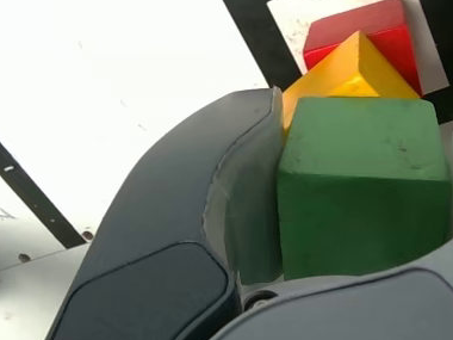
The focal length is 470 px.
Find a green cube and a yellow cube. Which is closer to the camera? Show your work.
Green cube: at (362, 174), depth ≈ 10.4 cm
Yellow cube: at (355, 70), depth ≈ 13.8 cm
Depths: 10.4 < 13.8
Answer: green cube
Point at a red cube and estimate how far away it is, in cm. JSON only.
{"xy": [382, 19], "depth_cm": 18.0}
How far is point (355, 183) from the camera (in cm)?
10.4
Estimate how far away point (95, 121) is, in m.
0.259
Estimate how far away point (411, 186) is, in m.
0.102
